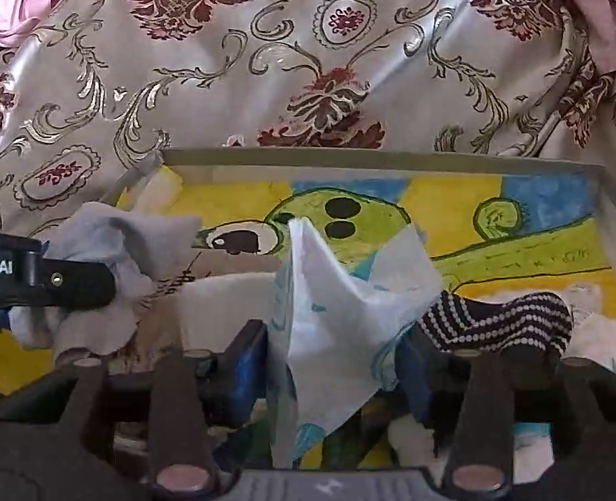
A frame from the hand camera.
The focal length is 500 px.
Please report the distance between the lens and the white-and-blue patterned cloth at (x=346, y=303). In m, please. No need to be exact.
0.12 m
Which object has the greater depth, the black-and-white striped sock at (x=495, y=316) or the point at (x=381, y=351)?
the black-and-white striped sock at (x=495, y=316)
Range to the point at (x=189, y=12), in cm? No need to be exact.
48 cm
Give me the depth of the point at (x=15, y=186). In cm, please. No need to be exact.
35 cm
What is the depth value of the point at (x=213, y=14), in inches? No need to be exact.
19 in
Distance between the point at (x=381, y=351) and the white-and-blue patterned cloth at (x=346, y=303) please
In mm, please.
15 mm
